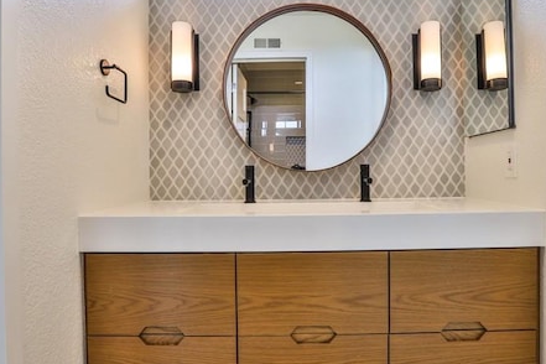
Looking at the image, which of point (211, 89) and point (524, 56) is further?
point (211, 89)

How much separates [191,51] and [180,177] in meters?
0.58

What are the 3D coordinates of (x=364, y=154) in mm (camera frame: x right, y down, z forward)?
(439, -133, 1621)

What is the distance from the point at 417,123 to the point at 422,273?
819 millimetres

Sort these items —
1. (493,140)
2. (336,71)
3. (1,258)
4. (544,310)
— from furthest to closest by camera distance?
(336,71) → (493,140) → (544,310) → (1,258)

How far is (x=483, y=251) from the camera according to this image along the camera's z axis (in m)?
1.03

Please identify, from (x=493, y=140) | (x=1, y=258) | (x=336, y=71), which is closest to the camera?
(x=1, y=258)

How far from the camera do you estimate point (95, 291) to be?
1133 mm

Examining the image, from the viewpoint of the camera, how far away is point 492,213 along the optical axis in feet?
3.34

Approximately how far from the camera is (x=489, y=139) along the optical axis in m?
1.37

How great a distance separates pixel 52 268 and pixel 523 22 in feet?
5.40

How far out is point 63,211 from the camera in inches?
41.1

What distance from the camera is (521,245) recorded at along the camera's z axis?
3.33ft

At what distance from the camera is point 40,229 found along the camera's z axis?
947 mm

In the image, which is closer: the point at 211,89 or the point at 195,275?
the point at 195,275

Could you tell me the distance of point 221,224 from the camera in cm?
108

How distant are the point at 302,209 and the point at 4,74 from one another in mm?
909

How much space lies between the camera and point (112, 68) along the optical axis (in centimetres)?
128

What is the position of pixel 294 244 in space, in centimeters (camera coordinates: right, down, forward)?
(7, 19, 106)

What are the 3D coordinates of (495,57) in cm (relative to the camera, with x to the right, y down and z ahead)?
(87, -48, 127)

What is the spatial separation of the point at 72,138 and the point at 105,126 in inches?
8.8

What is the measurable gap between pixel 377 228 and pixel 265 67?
955 millimetres

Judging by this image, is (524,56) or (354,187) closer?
(524,56)
